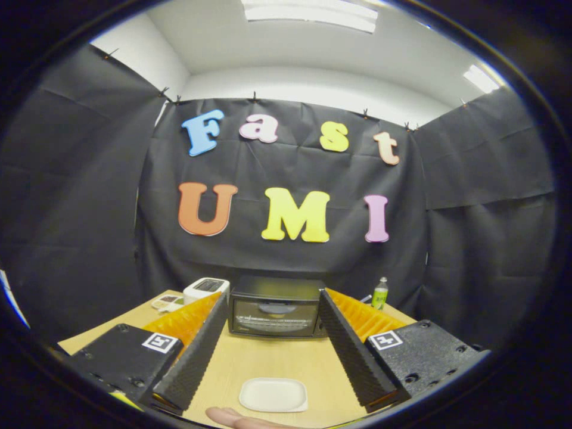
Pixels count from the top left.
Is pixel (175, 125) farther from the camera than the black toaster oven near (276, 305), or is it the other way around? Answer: pixel (175, 125)
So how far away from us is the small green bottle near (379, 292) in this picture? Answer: 656 mm
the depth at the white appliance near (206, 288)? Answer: 562 mm
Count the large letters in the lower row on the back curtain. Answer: There are three large letters in the lower row.
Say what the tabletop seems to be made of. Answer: The tabletop seems to be made of light-coloured wood or a wood-look laminate.
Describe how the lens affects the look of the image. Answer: The image has a wide fisheye distortion with dark, rounded edges.
